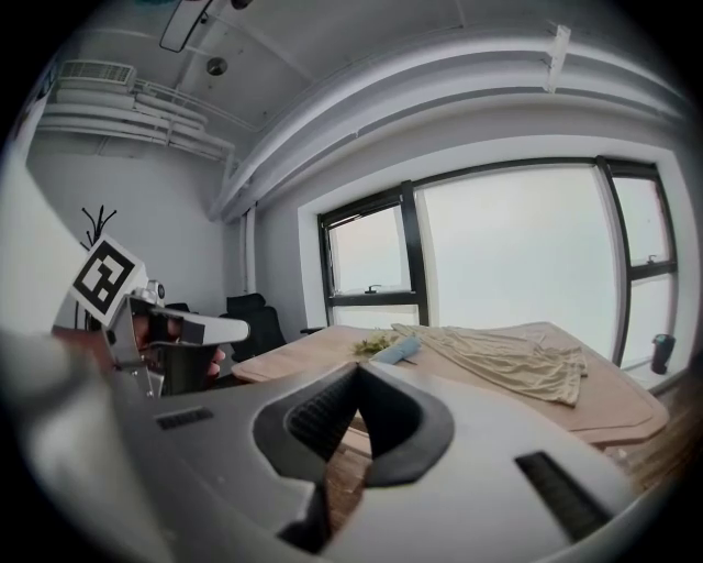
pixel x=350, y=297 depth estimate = 1515 mm.
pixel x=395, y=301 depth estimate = 1292 mm.
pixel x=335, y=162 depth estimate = 1196 mm.
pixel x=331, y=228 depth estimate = 1620 mm.
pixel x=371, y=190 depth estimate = 1300 mm.
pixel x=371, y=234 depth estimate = 1452 mm.
